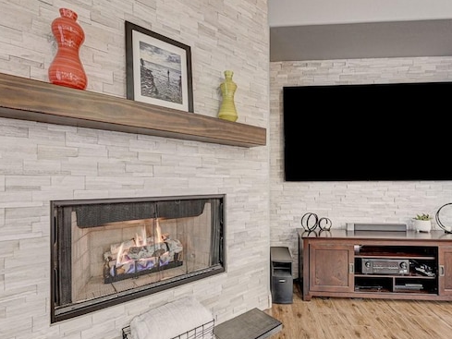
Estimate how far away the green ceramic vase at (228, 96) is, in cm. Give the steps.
Opposite edges: (227, 70), (227, 120)
Real size ≈ 35.1 cm
Size in the image = 120 - 70 = 50 px
Focal length ≈ 280 px
Distance = focal length · real size / size in the image = 280 · 35.1 / 50 = 196.6 cm
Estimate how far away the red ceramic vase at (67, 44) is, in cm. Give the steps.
Opposite edges: (68, 8), (68, 87)
Real size ≈ 35.9 cm
Size in the image = 87 - 8 = 79 px
Distance = focal length · real size / size in the image = 280 · 35.9 / 79 = 127.2 cm
